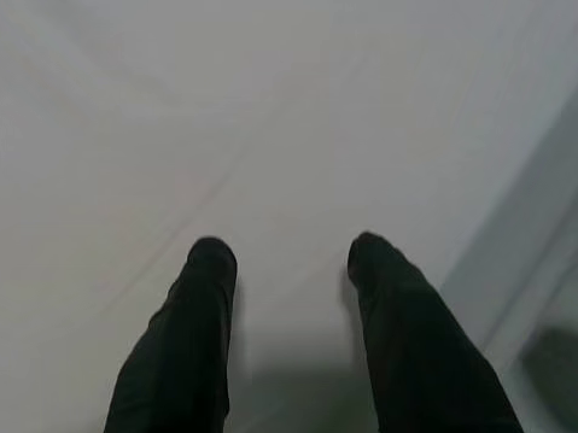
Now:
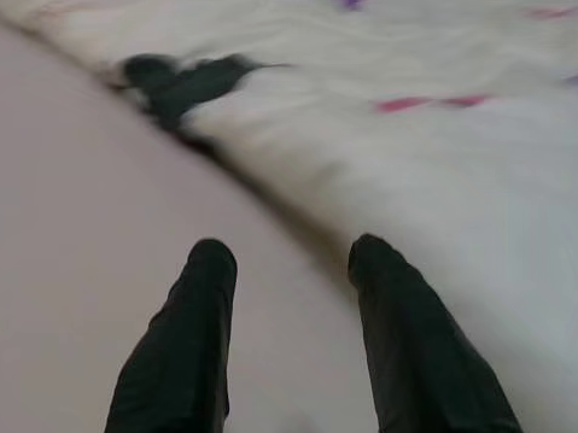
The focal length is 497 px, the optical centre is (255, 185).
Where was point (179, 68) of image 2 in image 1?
out of view
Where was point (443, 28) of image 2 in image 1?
out of view
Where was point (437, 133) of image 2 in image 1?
out of view
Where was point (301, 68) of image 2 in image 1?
out of view
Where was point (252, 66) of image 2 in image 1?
out of view
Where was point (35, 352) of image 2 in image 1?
out of view
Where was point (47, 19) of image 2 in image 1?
out of view
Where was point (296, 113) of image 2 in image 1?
out of view
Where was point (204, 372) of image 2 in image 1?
on the gripper
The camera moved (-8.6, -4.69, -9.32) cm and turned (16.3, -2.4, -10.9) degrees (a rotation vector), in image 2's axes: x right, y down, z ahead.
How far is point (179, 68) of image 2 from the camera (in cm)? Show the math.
Match in image 1: out of view, so can't triangulate
Depth by eye ≈ 42.6 cm
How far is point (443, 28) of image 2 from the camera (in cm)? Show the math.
Match in image 1: out of view, so can't triangulate
Depth by eye ≈ 44.4 cm
